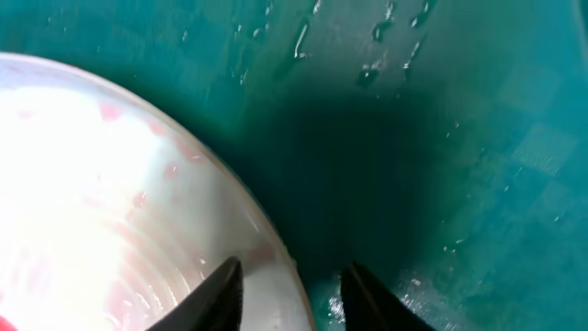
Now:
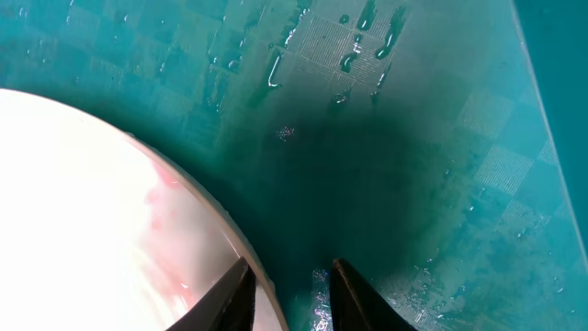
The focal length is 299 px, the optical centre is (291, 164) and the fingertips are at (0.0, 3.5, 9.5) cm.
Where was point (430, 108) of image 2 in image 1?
[467, 81]
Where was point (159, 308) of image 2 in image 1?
[176, 281]
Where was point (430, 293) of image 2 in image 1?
[457, 276]
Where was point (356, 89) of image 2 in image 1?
[387, 60]
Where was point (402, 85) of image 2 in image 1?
[438, 56]
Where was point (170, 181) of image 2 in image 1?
[191, 156]
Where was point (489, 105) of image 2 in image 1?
[533, 79]
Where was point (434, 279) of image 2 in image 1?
[461, 262]
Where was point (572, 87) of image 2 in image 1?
out of view
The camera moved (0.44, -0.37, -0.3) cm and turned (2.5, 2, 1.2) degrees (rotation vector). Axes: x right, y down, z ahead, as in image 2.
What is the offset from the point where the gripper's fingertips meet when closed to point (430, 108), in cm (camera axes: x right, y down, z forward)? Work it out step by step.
Same point in image 1: (467, 81)
Lens distortion: small
Without the rotation = (467, 81) rotated by (-2.5, -2, -1.2) degrees = (450, 93)
Shift in x = 450 - 430 = 20 px
Pixels from centre = 450 - 291 = 159 px
Depth = (focal length · move right - pixels from centre · move ahead) / shift = (299 · 0.44 - 159 · (-0.3)) / 20 = (131.56 - (-47.7)) / 20 = 179.26 / 20 = 9.0 cm
Right of the camera = (x - centre x) · depth / focal length = (430 - 291) · 9.0 / 299 = 4.2 cm
Down from the camera = (y - centre y) · depth / focal length = (108 - 164) · 9.0 / 299 = -1.7 cm
From the fingertips = (right, down, depth) - fingertips = (4.2, -1.7, 9.0) - (0.0, 3.5, 9.5) = (4.2, -5.2, -0.5) cm
Would closing now pinch that exact spot? no
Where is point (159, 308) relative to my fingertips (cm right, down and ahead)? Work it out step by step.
Same point in image 1: (176, 281)
Lens distortion: small
Without the rotation = (176, 281) rotated by (-2.5, -2, -1.2) degrees = (164, 301)
Shift in y = 301 - 308 = -7 px, too small to triangulate
Depth by eye ≈ 10.7 cm
Right of the camera = (x - centre x) · depth / focal length = (159 - 291) · 10.7 / 299 = -4.7 cm
Down from the camera = (y - centre y) · depth / focal length = (308 - 164) · 10.7 / 299 = 5.2 cm
From the fingertips = (right, down, depth) - fingertips = (-4.7, 5.2, 10.7) - (0.0, 3.5, 9.5) = (-4.7, 1.7, 1.2) cm
Would closing now pinch that exact spot? no
